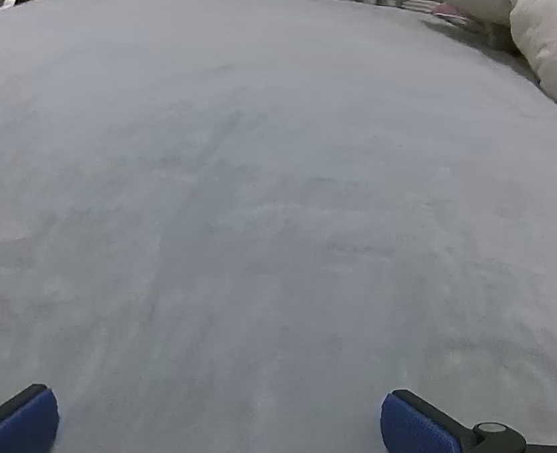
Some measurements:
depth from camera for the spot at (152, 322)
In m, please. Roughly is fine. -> About 0.17 metres.
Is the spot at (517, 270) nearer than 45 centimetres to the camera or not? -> Yes.
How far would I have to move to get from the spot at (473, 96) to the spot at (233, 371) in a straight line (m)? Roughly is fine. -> About 0.51 metres.
